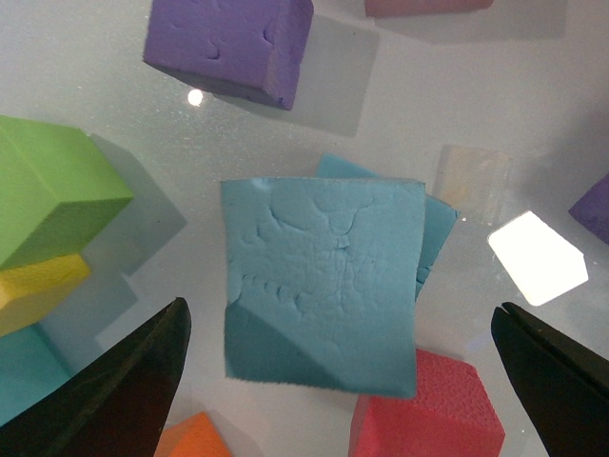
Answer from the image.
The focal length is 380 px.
**Would light from a torch held at the pale-blue block at (x=324, y=251) have to travel left or right across the picture to reach the green cube at (x=62, y=190)?**
left

**If the pale-blue block at (x=324, y=251) were pushed sideways until it fit snugly against the green cube at (x=62, y=190), which way would it travel in the photo, right or left?**
left

**Suppose the image is rotated 180 degrees. Which of the orange block at (x=195, y=437) or the pale-blue block at (x=324, y=251) would end up nearer the bottom edge?**
the pale-blue block

**A robot ignoring depth compares the image sizes of the pale-blue block at (x=324, y=251) and the orange block at (x=195, y=437). Would it underestimate or overestimate the true size of the pale-blue block at (x=324, y=251) relative to the orange block at (x=195, y=437)?**
overestimate

**After a quarter turn to the right, which edge would the orange block at (x=195, y=437) be closer to, the top or bottom?**
top

